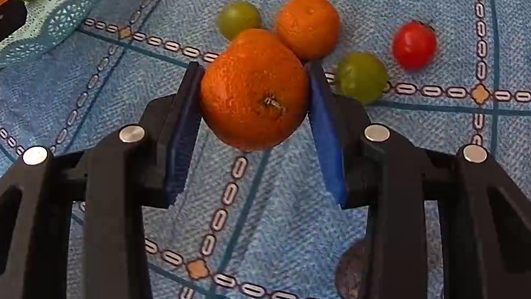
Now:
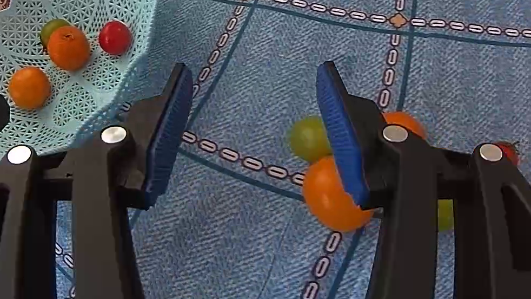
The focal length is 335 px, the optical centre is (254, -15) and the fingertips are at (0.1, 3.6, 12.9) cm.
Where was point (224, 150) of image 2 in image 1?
[167, 43]
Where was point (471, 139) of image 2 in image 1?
[392, 28]
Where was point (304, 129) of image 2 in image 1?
[229, 10]
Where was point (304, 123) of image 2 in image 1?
[230, 7]
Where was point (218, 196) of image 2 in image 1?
[160, 81]
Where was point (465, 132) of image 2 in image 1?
[386, 23]
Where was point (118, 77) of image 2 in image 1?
out of view
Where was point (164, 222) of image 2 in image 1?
[113, 109]
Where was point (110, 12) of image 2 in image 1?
out of view
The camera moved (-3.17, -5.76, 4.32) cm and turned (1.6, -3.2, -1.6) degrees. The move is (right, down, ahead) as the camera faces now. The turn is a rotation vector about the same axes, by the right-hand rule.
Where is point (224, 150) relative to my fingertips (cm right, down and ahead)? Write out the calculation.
In image 1: (167, 43)
Lens distortion: too large to triangulate
Depth by eye ≈ 19.4 cm
Right of the camera ≈ -1.9 cm
Down from the camera ≈ 10.5 cm
Offset = (right, down, depth) - fingertips = (-1.9, 10.5, 19.4) - (0.1, 3.6, 12.9) = (-2.0, 6.9, 6.5) cm
Would the fingertips close on that exact spot? no
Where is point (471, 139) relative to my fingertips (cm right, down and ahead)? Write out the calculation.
In image 1: (392, 28)
Lens distortion: too large to triangulate
Depth by eye ≈ 15.6 cm
Right of the camera ≈ 13.3 cm
Down from the camera ≈ 9.4 cm
Offset = (right, down, depth) - fingertips = (13.3, 9.4, 15.6) - (0.1, 3.6, 12.9) = (13.2, 5.8, 2.7) cm
Would the fingertips close on that exact spot? no
